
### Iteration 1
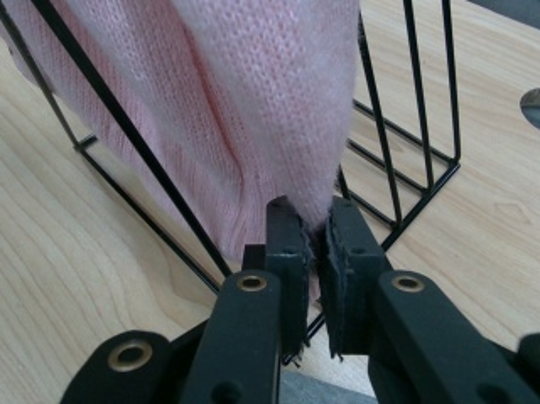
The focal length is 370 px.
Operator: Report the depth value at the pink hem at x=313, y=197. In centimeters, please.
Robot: Roughly 9.3 cm from the viewpoint.
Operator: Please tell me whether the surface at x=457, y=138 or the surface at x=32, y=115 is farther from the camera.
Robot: The farther one is the surface at x=32, y=115.

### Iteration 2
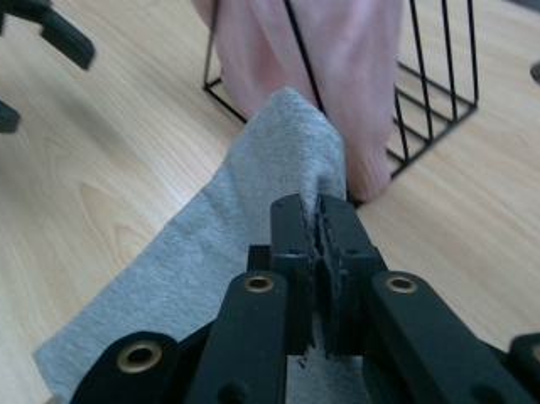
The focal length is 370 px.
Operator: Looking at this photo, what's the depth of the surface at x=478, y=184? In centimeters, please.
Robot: The depth is 27.0 cm.
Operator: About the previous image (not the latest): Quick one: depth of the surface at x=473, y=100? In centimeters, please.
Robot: About 25.7 cm from the camera.
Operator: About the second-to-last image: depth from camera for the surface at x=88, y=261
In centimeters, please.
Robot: 20.2 cm.
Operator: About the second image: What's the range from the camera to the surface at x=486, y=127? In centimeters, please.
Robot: 30.0 cm, roughly.
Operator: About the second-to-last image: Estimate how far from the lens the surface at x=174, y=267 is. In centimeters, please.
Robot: I'd say 19.9 cm.
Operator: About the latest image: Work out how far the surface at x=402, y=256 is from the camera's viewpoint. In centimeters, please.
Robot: It's roughly 24.3 cm from the lens.
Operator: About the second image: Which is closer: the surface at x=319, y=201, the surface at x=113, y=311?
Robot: The surface at x=319, y=201 is the nearer one.
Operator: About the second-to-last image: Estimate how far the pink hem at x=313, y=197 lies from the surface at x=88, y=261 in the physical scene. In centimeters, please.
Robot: 15.8 cm or so.
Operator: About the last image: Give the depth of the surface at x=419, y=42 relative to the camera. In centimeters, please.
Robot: The surface at x=419, y=42 sits about 27.1 cm away.
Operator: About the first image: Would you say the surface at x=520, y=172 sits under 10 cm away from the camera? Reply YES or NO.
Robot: NO
